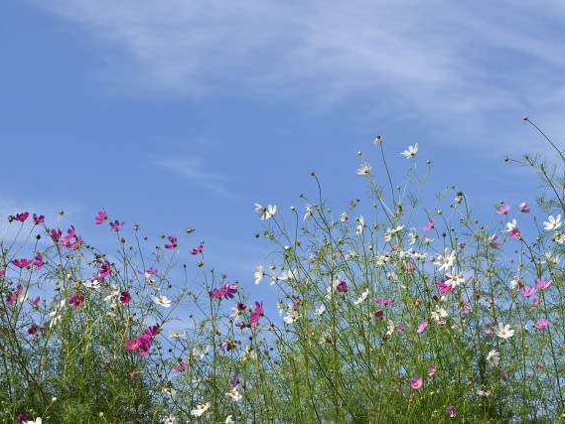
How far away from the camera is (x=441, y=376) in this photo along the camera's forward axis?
14.4ft

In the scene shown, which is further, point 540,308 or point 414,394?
point 540,308

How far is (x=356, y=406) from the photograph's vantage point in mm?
4294

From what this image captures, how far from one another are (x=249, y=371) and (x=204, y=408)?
65 cm

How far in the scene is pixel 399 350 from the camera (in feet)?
14.4

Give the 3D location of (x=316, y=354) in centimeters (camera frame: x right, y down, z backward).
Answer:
(16, 68, -430)

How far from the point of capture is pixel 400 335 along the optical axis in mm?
4432

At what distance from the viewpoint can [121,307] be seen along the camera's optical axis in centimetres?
460

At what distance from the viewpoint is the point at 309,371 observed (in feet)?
15.1

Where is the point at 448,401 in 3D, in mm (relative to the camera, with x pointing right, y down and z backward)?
(754, 862, -4110)

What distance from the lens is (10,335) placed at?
445 centimetres

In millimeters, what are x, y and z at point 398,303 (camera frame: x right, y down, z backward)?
(604, 475, -4698)

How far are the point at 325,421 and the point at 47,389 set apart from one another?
4.65ft

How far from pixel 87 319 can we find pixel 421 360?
5.56 ft

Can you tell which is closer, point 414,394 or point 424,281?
point 414,394

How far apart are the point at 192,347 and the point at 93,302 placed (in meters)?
0.66

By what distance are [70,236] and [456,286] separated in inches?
82.7

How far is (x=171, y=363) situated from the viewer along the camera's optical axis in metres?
4.55

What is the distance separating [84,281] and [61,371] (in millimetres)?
477

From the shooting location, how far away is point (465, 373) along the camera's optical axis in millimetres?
4394

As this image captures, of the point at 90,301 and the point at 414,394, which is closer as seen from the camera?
the point at 414,394
